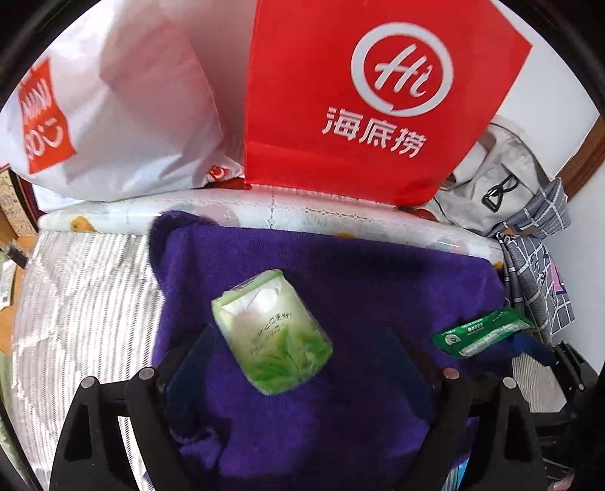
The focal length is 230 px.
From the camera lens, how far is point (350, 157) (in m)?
0.20

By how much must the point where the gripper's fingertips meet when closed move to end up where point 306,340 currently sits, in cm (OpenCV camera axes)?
(0.5, 1.7, 1.8)

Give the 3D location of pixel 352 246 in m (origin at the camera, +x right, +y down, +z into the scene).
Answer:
(0.042, -0.013, 0.181)

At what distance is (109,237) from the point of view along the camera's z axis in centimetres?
17.1

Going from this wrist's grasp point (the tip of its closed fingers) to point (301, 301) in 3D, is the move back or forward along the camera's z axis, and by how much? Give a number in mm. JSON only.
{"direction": "forward", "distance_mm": 30}

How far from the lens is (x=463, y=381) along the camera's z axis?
0.200 feet

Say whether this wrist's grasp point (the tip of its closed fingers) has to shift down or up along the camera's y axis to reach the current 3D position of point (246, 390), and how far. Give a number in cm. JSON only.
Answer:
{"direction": "down", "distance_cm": 5.5}

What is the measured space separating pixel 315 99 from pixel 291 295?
150 millimetres

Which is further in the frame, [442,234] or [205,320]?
[442,234]

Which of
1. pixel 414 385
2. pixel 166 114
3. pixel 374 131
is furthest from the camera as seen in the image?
pixel 374 131

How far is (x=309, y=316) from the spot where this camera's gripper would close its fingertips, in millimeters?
26

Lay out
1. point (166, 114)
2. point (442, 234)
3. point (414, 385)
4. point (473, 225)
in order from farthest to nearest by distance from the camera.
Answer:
point (473, 225) > point (442, 234) > point (166, 114) > point (414, 385)

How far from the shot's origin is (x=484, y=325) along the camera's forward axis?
180 millimetres

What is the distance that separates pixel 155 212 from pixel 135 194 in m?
0.03

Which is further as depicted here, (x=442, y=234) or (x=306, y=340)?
(x=442, y=234)

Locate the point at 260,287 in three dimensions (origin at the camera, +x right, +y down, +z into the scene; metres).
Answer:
(-0.026, 0.017, 0.154)

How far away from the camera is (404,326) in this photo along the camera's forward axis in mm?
189

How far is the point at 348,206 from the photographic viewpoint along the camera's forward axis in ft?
0.65

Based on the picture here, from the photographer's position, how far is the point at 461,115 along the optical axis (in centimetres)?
13.8

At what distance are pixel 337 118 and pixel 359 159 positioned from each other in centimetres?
4.9

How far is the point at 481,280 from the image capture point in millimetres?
206

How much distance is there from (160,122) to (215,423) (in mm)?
217

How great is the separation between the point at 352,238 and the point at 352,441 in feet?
0.53

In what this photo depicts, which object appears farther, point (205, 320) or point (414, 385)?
point (205, 320)

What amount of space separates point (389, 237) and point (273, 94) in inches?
6.01

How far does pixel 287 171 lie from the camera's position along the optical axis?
0.704ft

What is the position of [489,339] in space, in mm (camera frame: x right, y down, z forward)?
(196, 79, 169)
